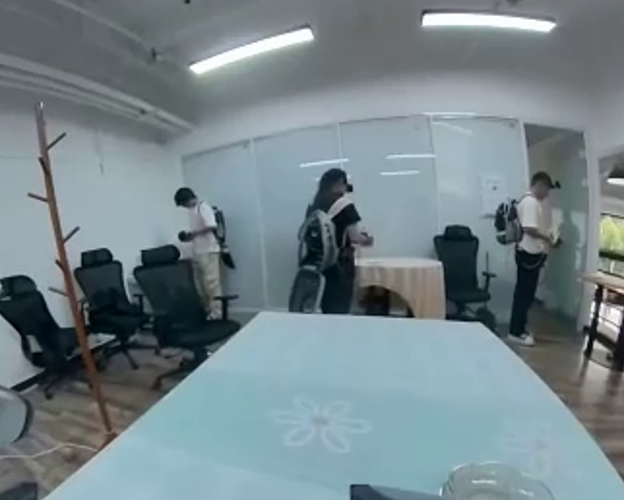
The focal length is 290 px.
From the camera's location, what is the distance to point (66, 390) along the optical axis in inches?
62.71

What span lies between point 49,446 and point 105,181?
9.211 ft

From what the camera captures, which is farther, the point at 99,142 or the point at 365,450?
the point at 99,142

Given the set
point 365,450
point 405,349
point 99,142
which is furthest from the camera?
point 99,142

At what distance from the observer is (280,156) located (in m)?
3.85

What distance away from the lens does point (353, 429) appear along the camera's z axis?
42.3cm

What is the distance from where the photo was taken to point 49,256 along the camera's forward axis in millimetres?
1984

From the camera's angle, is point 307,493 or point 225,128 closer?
point 307,493

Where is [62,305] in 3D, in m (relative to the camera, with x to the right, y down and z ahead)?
(-2.223, 0.382, 2.001)

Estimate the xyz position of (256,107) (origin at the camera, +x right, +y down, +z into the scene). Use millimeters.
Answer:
(-597, -1856, 3839)

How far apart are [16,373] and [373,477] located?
2.78m

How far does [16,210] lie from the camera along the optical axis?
1.73 m

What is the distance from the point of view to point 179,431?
371 mm

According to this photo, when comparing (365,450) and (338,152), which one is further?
(338,152)

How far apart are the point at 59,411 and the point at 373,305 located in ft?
10.20

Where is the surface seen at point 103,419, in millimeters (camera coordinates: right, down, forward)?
(-901, 742, 928)

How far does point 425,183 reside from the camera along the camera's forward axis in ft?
12.17

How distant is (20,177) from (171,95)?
2.55m

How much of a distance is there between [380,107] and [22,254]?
13.450 ft

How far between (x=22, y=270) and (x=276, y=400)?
8.571ft

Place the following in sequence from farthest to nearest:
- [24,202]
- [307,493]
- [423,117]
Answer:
[423,117], [24,202], [307,493]

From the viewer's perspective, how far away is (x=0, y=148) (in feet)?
5.42

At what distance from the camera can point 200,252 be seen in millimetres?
3371
